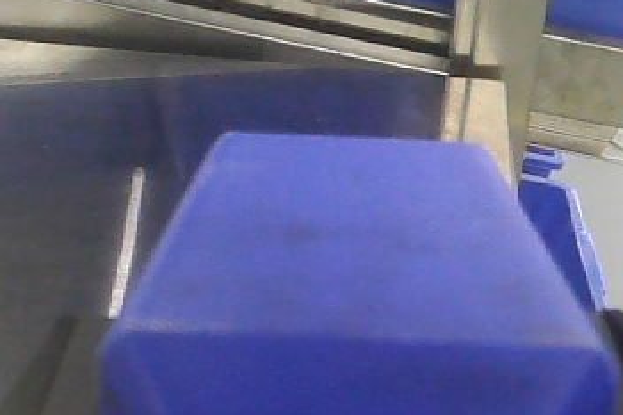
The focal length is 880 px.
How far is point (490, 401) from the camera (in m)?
0.07
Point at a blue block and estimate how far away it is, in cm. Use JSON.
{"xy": [358, 367], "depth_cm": 7.3}
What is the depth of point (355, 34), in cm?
69.2
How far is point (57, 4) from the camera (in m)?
0.67
